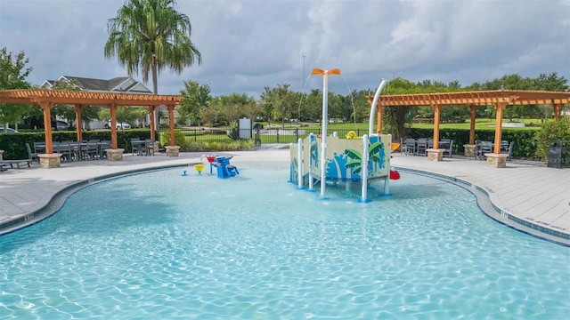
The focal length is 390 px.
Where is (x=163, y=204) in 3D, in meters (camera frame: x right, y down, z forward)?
(-3.16, 1.15, 10.07)

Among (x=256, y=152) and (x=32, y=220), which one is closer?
(x=32, y=220)

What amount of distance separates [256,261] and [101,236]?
330 cm

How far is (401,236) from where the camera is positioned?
24.1 ft

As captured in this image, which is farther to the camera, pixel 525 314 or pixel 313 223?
pixel 313 223

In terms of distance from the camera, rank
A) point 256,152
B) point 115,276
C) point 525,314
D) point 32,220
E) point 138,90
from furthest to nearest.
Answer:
point 138,90
point 256,152
point 32,220
point 115,276
point 525,314

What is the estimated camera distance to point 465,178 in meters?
12.7

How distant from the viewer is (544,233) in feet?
23.4

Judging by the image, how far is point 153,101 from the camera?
768 inches

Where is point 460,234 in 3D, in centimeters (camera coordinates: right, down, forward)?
(338, 143, 746)

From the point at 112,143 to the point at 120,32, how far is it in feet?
31.6

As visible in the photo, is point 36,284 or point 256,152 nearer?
point 36,284

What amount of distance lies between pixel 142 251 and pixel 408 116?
64.4ft

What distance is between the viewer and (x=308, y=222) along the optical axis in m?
8.30

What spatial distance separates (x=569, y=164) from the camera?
14992 millimetres

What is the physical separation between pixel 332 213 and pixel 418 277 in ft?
11.8

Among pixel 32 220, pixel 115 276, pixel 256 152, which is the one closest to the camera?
pixel 115 276

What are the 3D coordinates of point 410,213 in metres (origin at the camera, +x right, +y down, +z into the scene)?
(2.92, 1.26, 9.03)

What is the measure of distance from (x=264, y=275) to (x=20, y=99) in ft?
51.1

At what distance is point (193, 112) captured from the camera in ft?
180

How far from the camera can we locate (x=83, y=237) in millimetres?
7340

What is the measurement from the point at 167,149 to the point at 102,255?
1411 centimetres

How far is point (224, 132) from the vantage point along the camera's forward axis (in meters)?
36.8
